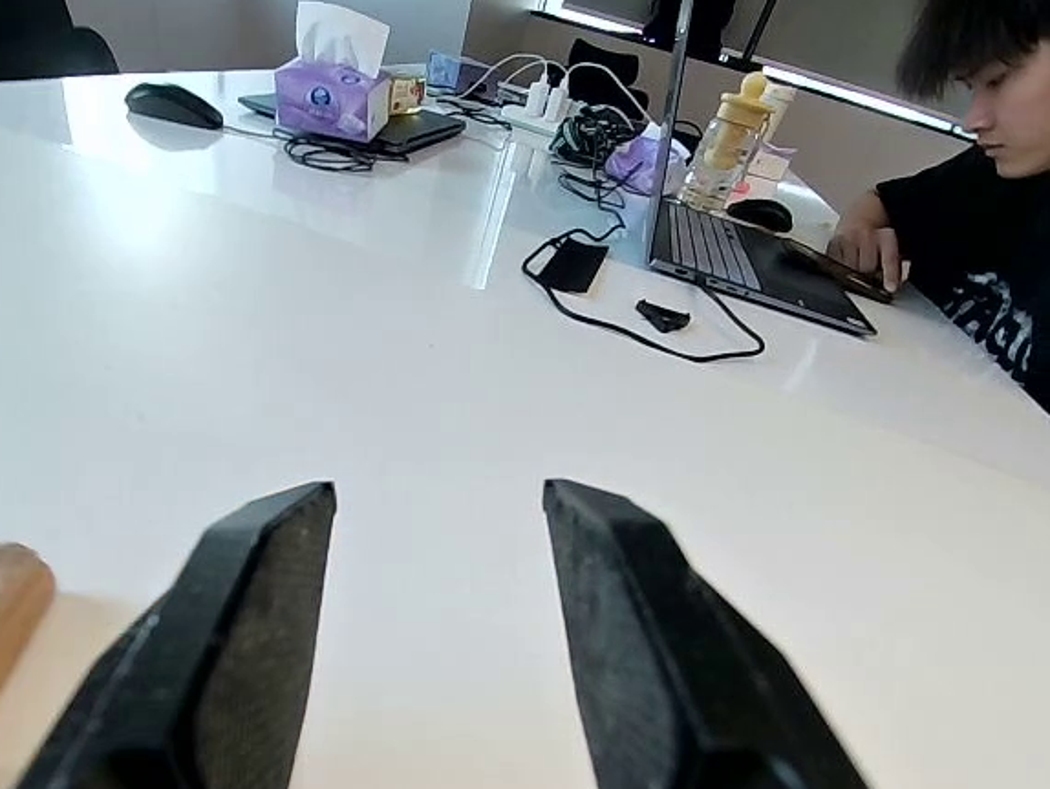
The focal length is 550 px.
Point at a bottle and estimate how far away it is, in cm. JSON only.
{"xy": [723, 156], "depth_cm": 78.8}
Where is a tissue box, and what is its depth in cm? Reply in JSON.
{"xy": [321, 97], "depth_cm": 63.3}
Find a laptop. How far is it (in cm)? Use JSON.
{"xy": [416, 130], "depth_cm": 74.2}
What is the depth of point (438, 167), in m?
0.699
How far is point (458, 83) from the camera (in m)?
1.072
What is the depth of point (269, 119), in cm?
68.6
